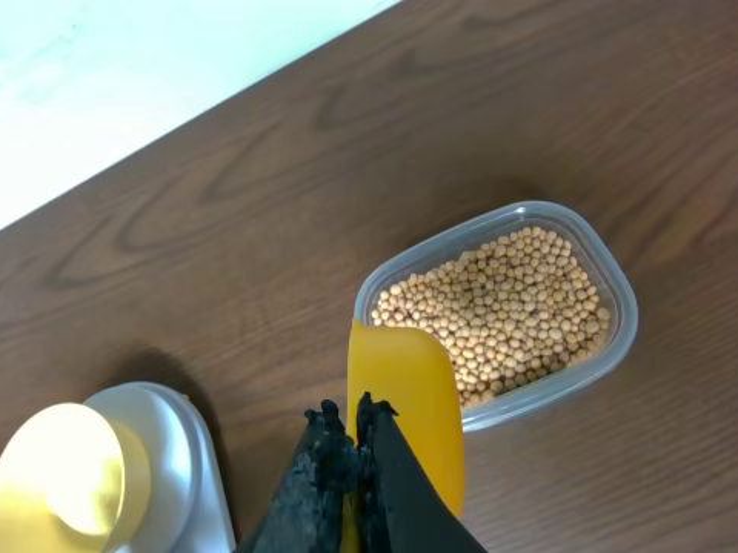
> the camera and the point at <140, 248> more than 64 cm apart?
Nope.
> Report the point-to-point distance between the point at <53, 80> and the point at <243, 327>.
Approx. 28.7 cm.
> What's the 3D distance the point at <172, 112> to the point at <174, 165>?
Approx. 5.7 cm.
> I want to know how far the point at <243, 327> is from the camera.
Approx. 42.9 cm.
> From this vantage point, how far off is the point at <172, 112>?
Approx. 51.8 cm.
